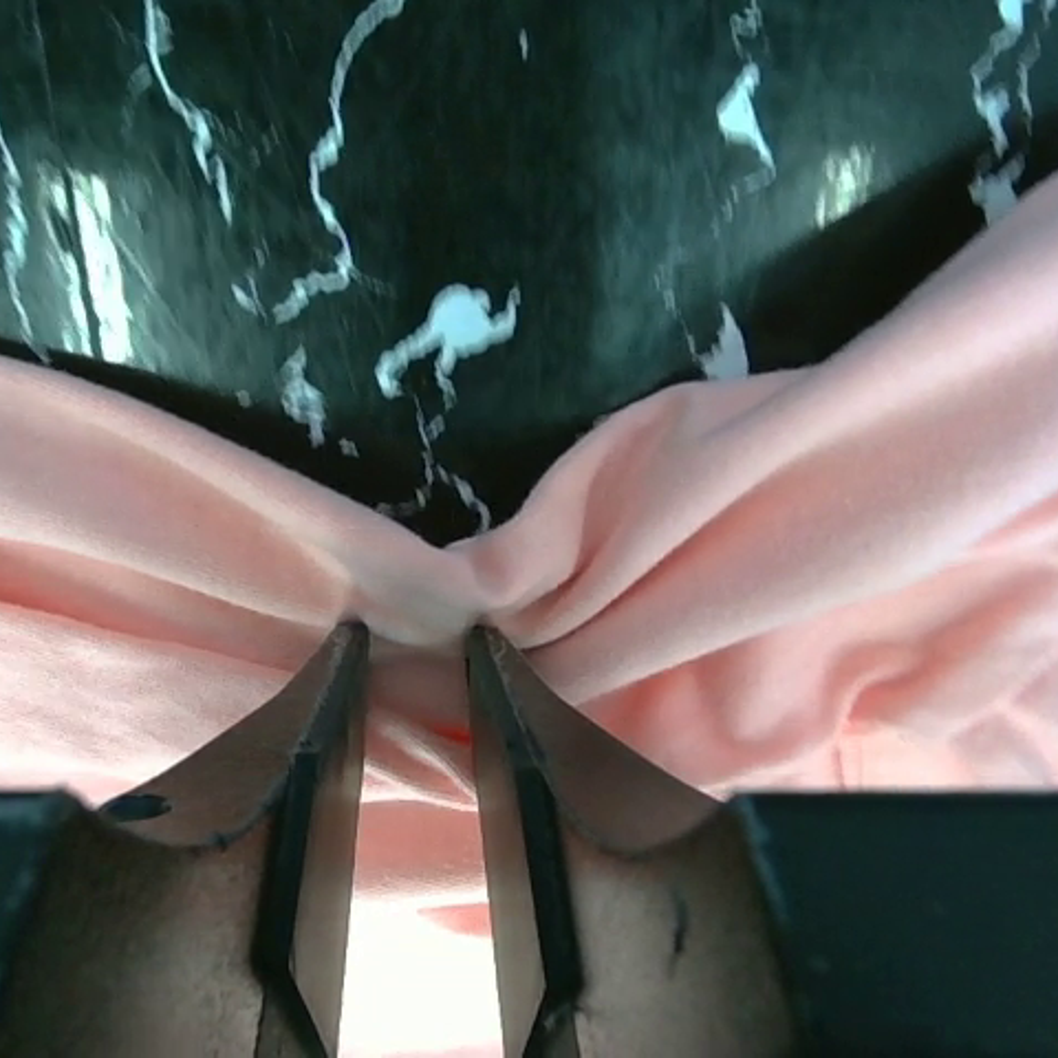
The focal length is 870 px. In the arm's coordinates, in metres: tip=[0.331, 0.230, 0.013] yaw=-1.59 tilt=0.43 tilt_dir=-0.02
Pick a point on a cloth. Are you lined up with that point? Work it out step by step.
Cloth: at (836, 574)
Spot straight below the gripper: (415, 650)
Gap right in the image: about 0.062 m
Gap up in the image: about 0.023 m
Image right, in the arm's axes = (cos(yaw), sin(yaw)) = (cos(-1.59), sin(-1.59)) = (-0.019, -1.000)
Image up, in the arm's axes = (-sin(yaw), cos(yaw)) = (1.000, -0.019)
Move = gap right * image right + gap up * image up = 0.062 * (-0.019, -1.000) + 0.023 * (1.000, -0.019) = (0.022, -0.062) m
Target = tip + move = (0.331, 0.230) + (0.022, -0.062) = (0.353, 0.168) m
Distance to move = sqrt(0.022^2 + (-0.062)^2) = 0.066 m
Lined up (within 0.02 m)? 0.066 >= 0.02, so no
